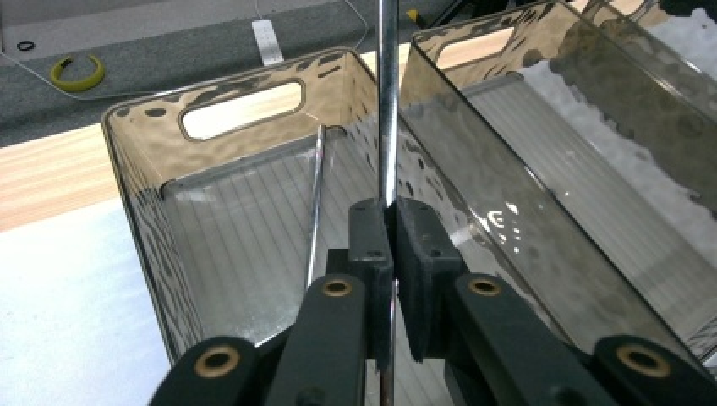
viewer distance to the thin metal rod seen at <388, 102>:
9 cm
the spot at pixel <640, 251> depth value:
27 cm
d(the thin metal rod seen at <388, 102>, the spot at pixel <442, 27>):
21 cm
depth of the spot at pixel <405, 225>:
9 cm
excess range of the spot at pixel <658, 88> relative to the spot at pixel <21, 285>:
4 cm
